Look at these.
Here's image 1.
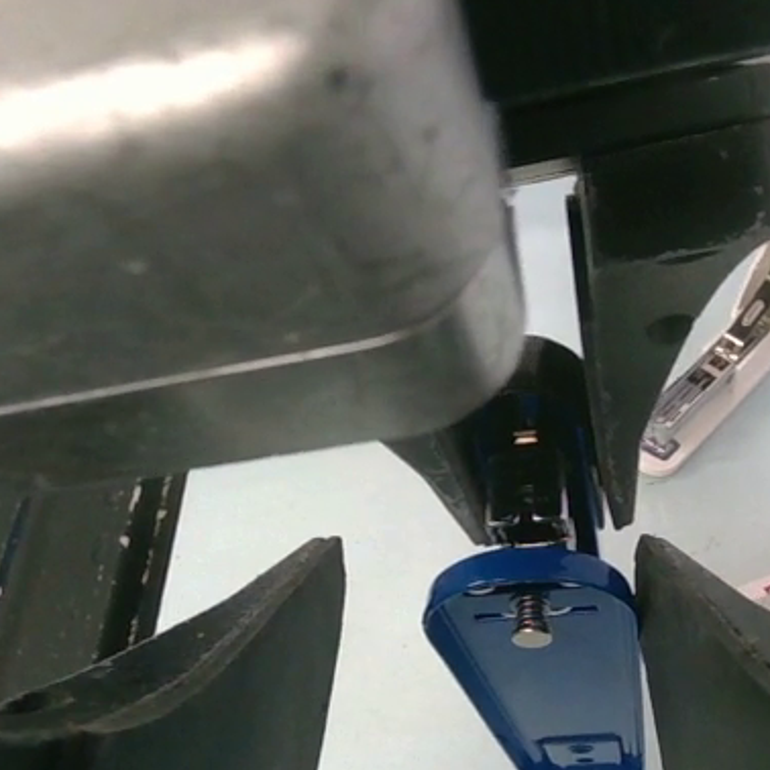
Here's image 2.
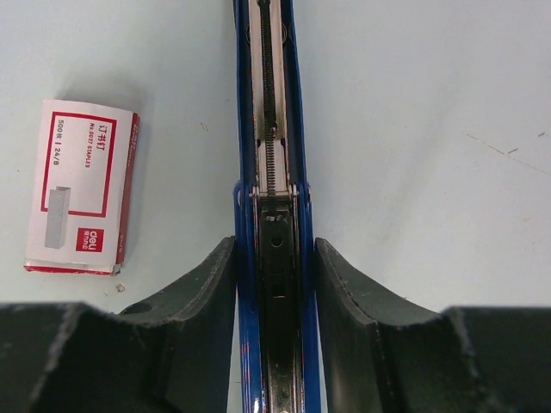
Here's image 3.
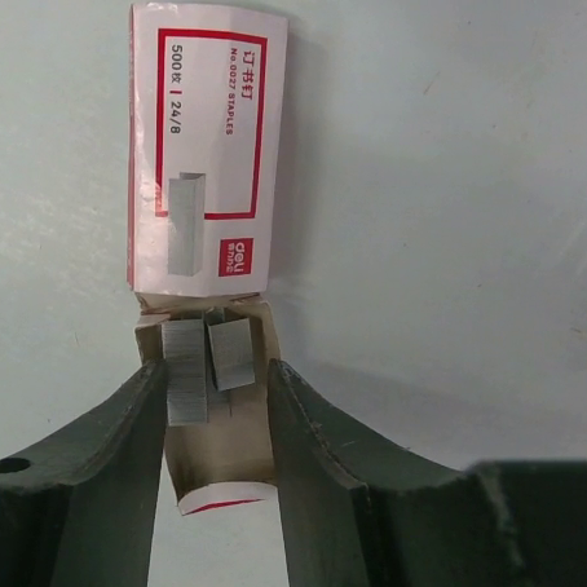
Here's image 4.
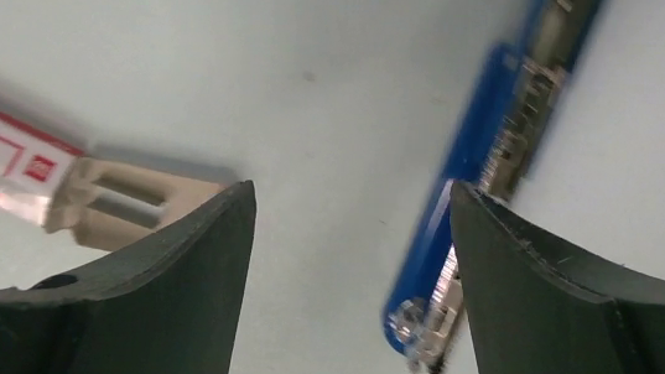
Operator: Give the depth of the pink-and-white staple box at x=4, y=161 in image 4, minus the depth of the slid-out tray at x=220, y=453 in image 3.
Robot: 0.05 m.
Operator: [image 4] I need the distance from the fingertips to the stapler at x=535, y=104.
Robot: Roughly 0.08 m.
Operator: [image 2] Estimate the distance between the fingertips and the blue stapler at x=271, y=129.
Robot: Roughly 0.05 m.
